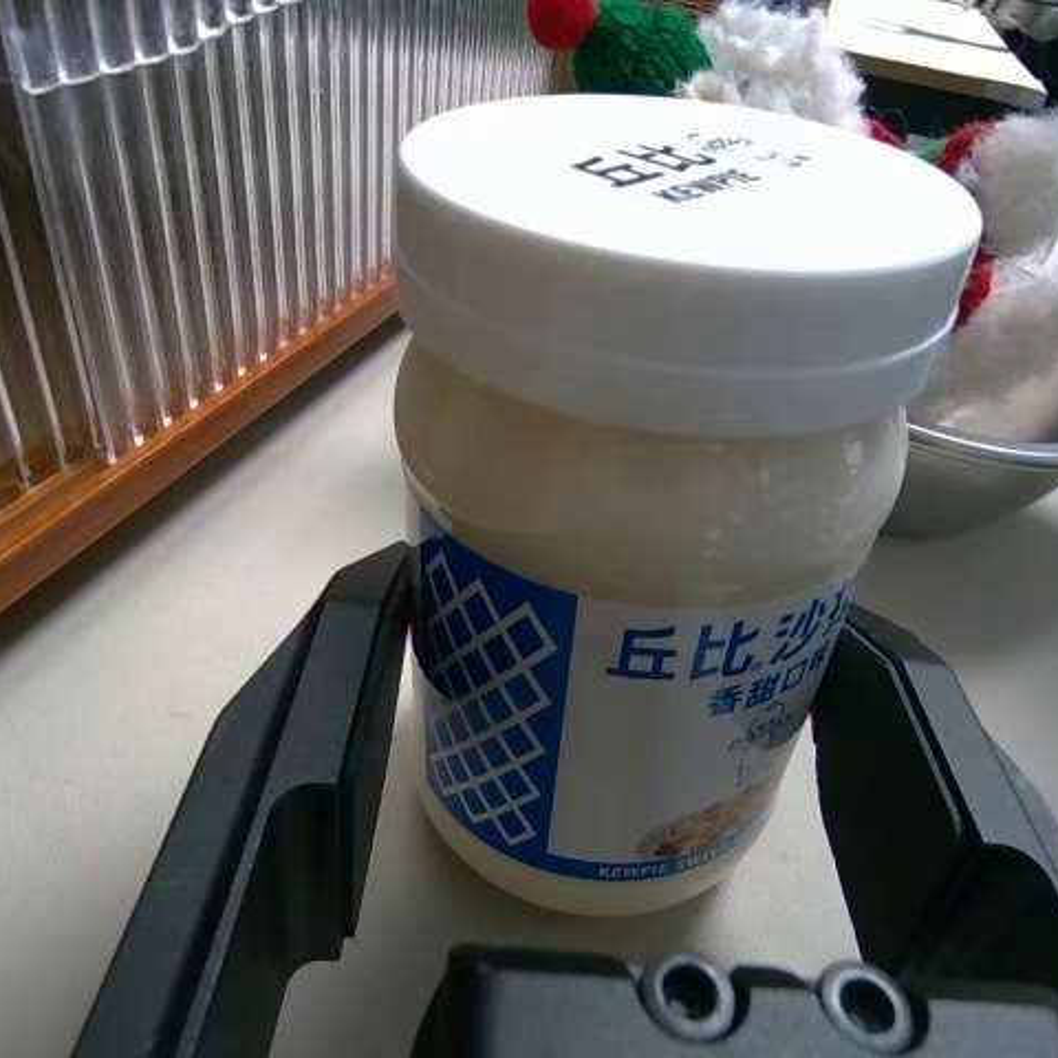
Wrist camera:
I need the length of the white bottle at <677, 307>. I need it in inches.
3.9 inches.
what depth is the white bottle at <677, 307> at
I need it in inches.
2.5 inches.
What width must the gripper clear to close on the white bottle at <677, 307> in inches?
1.8 inches.
